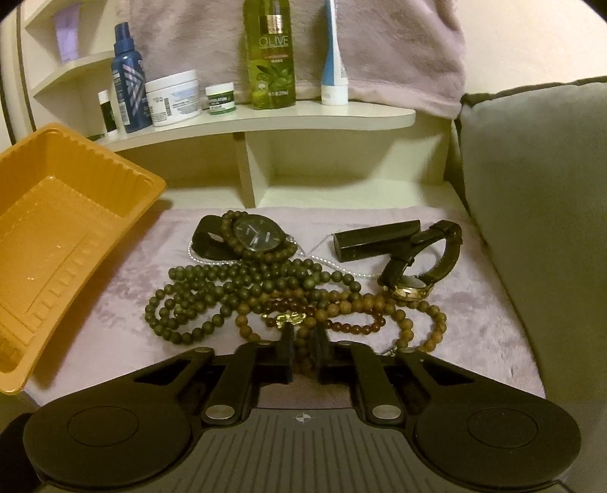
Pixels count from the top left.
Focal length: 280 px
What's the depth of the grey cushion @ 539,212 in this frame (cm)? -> The grey cushion @ 539,212 lies at roughly 13.9 centimetres from the camera.
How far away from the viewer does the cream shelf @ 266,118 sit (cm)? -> The cream shelf @ 266,118 is at a depth of 22.9 centimetres.
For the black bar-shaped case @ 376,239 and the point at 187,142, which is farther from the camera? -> Comparing how far the black bar-shaped case @ 376,239 and the point at 187,142 are from the camera, the farther is the point at 187,142.
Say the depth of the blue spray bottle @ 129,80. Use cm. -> Relative to the camera, the blue spray bottle @ 129,80 sits at a depth of 23.8 centimetres.
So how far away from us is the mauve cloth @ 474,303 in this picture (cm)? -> The range from the camera to the mauve cloth @ 474,303 is 17.5 centimetres.
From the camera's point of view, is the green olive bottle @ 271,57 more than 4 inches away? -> Yes.
